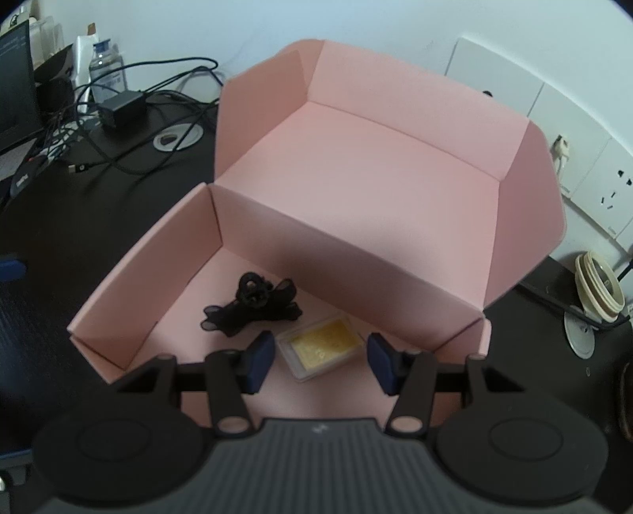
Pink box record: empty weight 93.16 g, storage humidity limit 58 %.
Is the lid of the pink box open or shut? The lid of the pink box is open.
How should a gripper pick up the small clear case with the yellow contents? Grip it gently by its opposite edges so the clear plastic is not cracked or squeezed out of the grasp.
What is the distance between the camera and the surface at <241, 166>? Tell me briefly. About 163 mm.
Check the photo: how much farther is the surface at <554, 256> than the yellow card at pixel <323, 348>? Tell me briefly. That's about 95 mm.
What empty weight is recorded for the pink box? The recorded empty weight of the pink box is 93.16 g.
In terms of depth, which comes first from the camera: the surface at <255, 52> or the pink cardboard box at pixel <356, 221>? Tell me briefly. The pink cardboard box at pixel <356, 221> is closer.
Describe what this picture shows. A gripper with blue-tipped fingers is held over an open pink box containing a coiled black cable and a small clear case with yellow contents, on a dark desk with cables around it.
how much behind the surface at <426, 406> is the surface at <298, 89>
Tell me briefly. My estimate is 121 mm.
